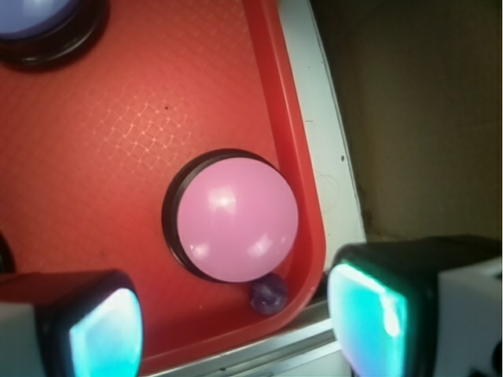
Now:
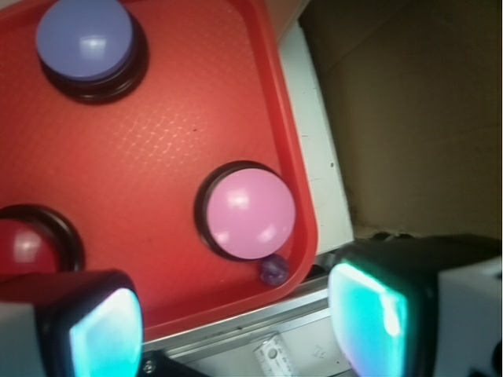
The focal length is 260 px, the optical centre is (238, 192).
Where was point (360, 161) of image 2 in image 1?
[378, 154]
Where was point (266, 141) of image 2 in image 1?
[261, 126]
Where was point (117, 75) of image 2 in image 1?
[60, 30]
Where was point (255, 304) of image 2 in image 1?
[244, 339]
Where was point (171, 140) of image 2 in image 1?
[134, 121]
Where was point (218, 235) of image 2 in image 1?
[194, 248]
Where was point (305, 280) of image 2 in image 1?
[308, 304]
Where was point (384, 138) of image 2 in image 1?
[413, 124]
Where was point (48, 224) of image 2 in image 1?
out of view
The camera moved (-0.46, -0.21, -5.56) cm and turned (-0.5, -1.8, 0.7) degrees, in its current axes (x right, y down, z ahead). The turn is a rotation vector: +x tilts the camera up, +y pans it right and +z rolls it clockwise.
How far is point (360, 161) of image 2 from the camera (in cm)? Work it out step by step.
Same point in image 1: (378, 154)
Lens distortion: small
With the camera's turn undone = (378, 154) rotated by (0.5, 1.8, -0.7) degrees = (388, 149)
Parallax in x = 388 - 360 = 28 px
Pixels from centre = 388 - 238 = 150 px
Depth = (focal length * move right - pixels from centre * move ahead) / parallax = (260 * (-0.46) - 150 * (-5.56)) / 28 = (-119.6 - (-834)) / 28 = 714.4 / 28 = 25.5 cm
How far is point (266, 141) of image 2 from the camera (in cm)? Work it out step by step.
Same point in image 1: (261, 126)
Lens distortion: small
With the camera's turn undone = (261, 126) rotated by (0.5, 1.8, -0.7) degrees = (268, 123)
Parallax in y = 123 - 141 = -18 px
Pixels from centre = 123 - 192 = -69 px
Depth = (focal length * move down - pixels from centre * move ahead) / parallax = (260 * (-0.21) - (-69) * (-5.56)) / (-18) = (-54.6 - 383.64) / (-18) = -438.24 / (-18) = 24.3 cm
